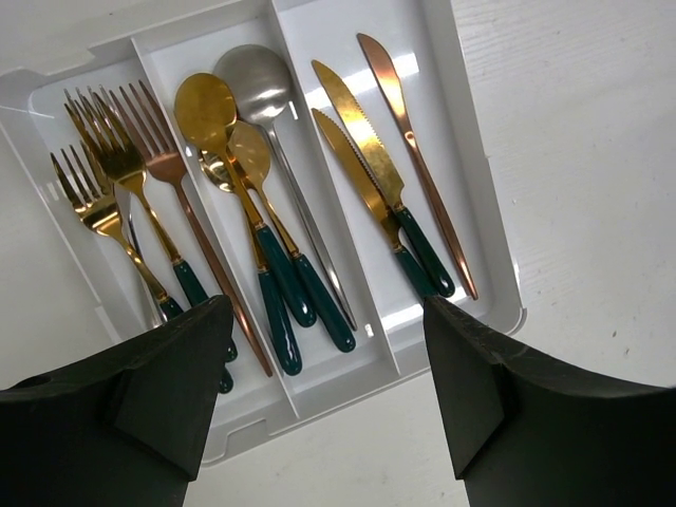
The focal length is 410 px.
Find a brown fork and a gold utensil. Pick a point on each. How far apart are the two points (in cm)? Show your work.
Brown fork: at (158, 148), depth ≈ 25.7 cm
Gold utensil: at (381, 168), depth ≈ 29.3 cm
Offset across the image ≈ 14.3 cm
Depth offset = 29.3 − 25.7 = 3.6 cm
Total distance = √(offset across the image² + depth offset²) = √(14.3² + 3.6²) = 14.7 cm
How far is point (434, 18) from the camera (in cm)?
26.9
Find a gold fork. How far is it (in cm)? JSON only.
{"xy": [95, 205], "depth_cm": 25.3}
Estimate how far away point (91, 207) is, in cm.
25.2
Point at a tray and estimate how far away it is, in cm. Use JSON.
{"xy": [264, 407], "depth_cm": 31.8}
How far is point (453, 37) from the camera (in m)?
0.257
